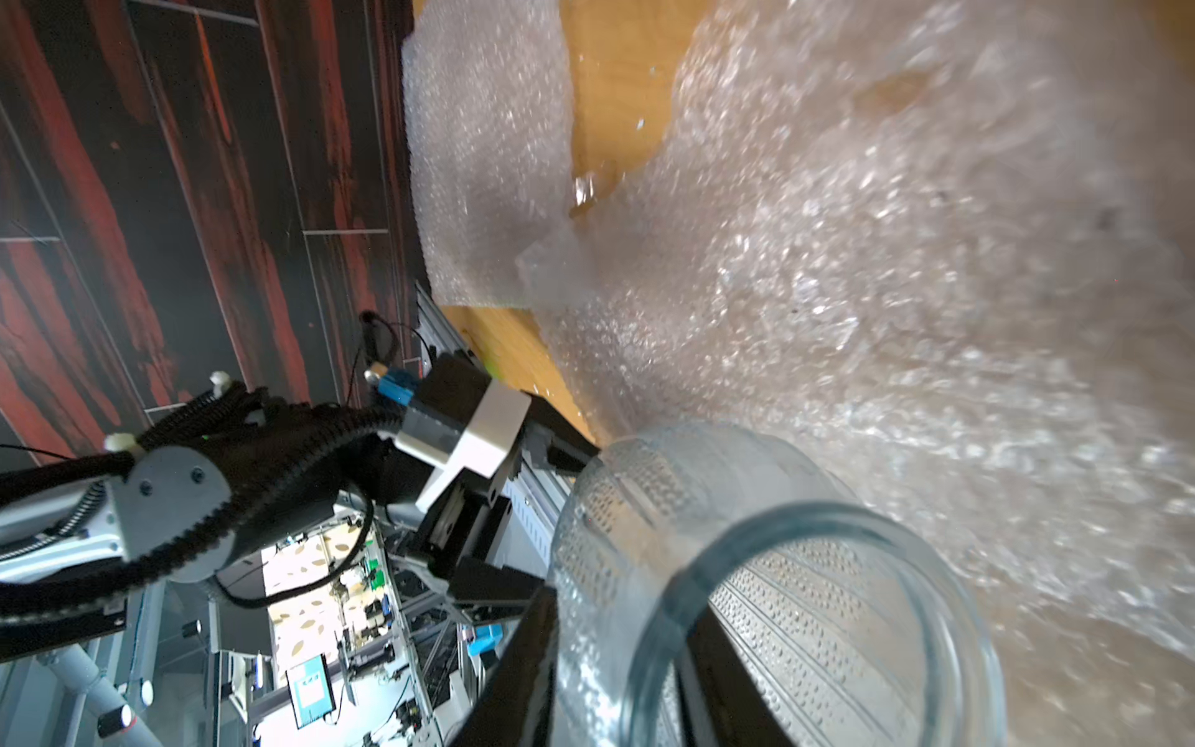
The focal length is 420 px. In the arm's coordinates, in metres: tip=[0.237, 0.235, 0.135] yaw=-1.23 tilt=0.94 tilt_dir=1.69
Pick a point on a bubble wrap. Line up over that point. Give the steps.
Bubble wrap: pixel (487, 84)
Going straight down, the gripper lands at: (855, 452)
Gap right in the image: about -0.328 m
Gap up in the image: about 0.194 m
Image right, in the arm's axes = (cos(yaw), sin(yaw)) = (cos(-1.23), sin(-1.23)) = (0.334, -0.942)
Image up, in the arm's axes = (-sin(yaw), cos(yaw)) = (0.942, 0.334)
Move = gap right * image right + gap up * image up = -0.328 * (0.334, -0.942) + 0.194 * (0.942, 0.334) = (0.073, 0.374) m
Target = tip + move = (0.237, 0.235) + (0.073, 0.374) = (0.310, 0.609) m
Distance to move = sqrt(0.073^2 + 0.374^2) = 0.381 m
Lined up before the move (within 0.02 m)? 0.381 >= 0.02, so no
